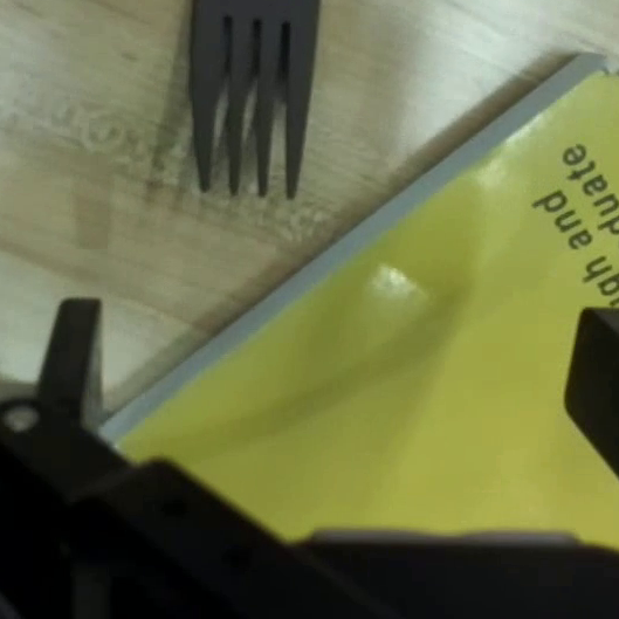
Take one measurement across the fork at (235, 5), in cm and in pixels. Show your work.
True size ≈ 2.6 cm
Endpoints: (189, 3), (318, 9)
Size in the image = √((318 − 189)² + (9 − 3)²) = 129 px
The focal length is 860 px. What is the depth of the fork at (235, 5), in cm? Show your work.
Depth = focal length × true size ÷ size in the image = 860 × 2.6 ÷ 129 = 17.3 cm
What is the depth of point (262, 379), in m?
0.184
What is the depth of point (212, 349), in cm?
18.6
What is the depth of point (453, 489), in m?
0.197
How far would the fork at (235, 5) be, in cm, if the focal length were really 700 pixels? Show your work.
Depth = focal length × true size ÷ size in the image = 700 × 2.6 ÷ 129 = 14.1 cm
